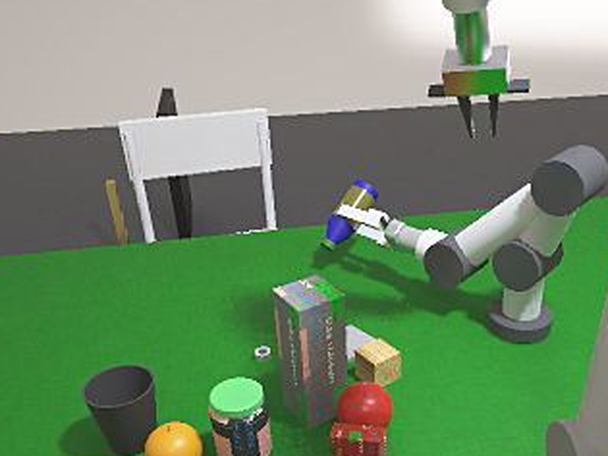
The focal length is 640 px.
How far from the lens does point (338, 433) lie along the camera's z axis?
2.553 feet

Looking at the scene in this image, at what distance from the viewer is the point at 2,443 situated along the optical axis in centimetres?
92.7

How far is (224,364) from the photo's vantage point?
3.483ft

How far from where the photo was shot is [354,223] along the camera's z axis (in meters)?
1.297

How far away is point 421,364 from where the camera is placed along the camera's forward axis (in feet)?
3.353

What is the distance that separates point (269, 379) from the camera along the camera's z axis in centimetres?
101.5

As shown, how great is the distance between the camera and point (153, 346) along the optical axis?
1123 millimetres
